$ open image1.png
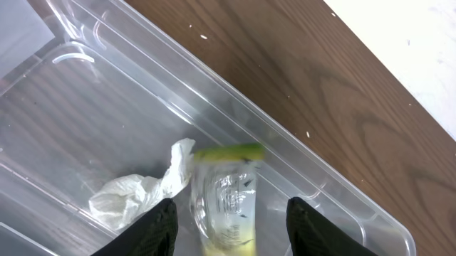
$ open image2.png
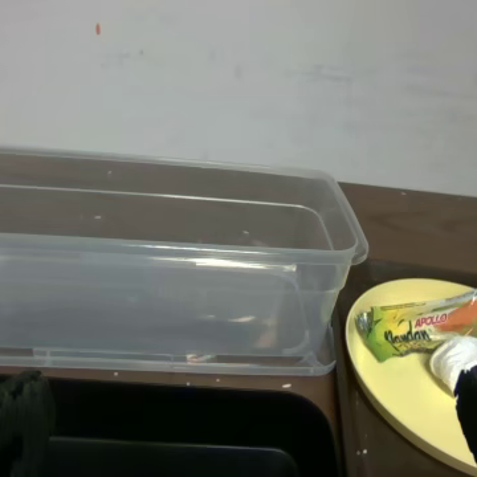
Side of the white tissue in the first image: left.
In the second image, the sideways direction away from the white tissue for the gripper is left.
